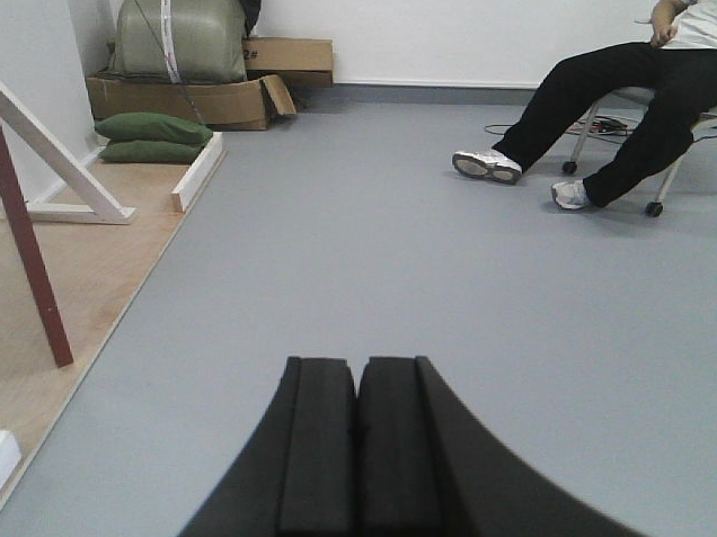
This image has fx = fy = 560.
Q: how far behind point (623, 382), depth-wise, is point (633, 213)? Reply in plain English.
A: My estimate is 0.78 m.
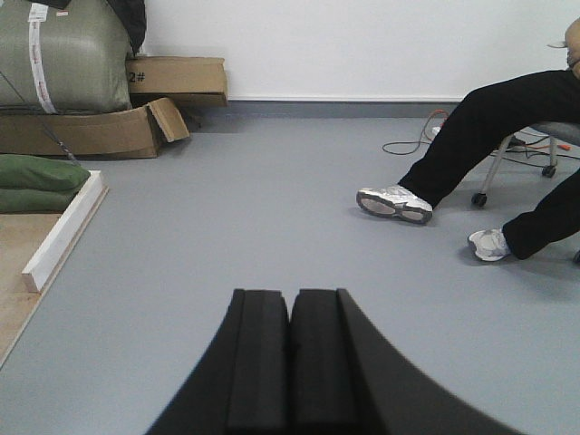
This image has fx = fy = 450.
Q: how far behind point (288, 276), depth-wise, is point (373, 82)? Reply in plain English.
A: My estimate is 1.13 m.
